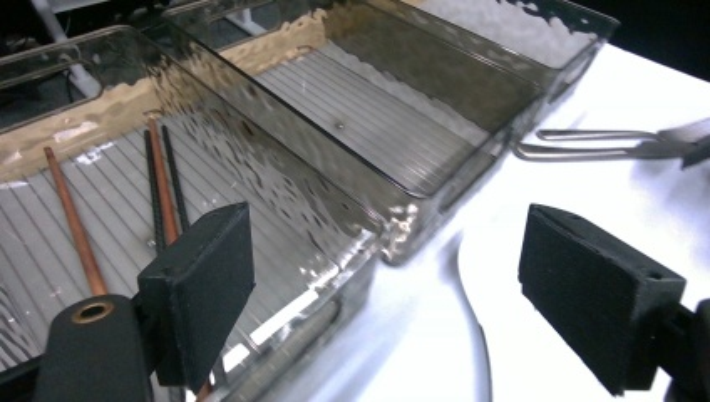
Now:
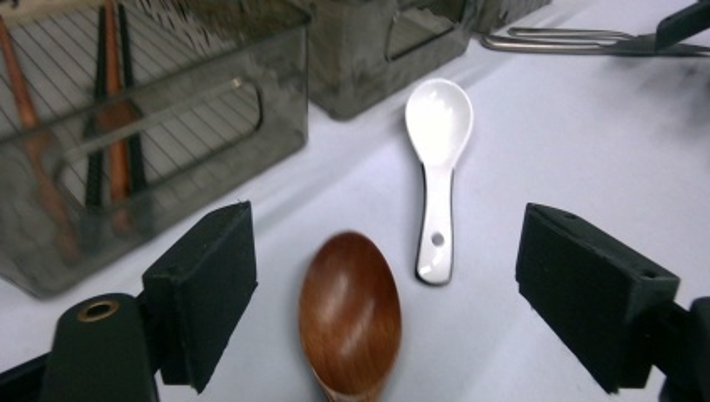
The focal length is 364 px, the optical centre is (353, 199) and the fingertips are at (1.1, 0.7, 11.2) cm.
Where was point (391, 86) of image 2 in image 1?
[440, 225]
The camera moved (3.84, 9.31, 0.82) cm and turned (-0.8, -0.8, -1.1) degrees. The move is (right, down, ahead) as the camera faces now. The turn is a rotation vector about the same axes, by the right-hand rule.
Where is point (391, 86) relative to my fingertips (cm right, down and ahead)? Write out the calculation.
Same point in image 1: (440, 225)
Lens distortion: small
Without the rotation = (440, 225) rotated by (0.8, 0.8, 1.1) degrees = (445, 222)
Shift in y = 222 - 86 = 136 px
Pixels from centre = 222 - 199 = 23 px
Depth = (focal length × move down - pixels from centre × move ahead) / shift = (364 × 9.31 - 23 × 0.82) / 136 = (3388.84 - 18.86) / 136 = 3369.98 / 136 = 24.8 cm
Right of the camera = (x - centre x) × depth / focal length = (391 - 353) × 24.8 / 364 = 2.6 cm
Down from the camera = (y - centre y) × depth / focal length = (86 - 199) × 24.8 / 364 = -7.7 cm
Offset = (right, down, depth) - fingertips = (2.6, -7.7, 24.8) - (1.1, 0.7, 11.2) = (1.5, -8.4, 13.6) cm
Would the fingertips close on that exact spot? no
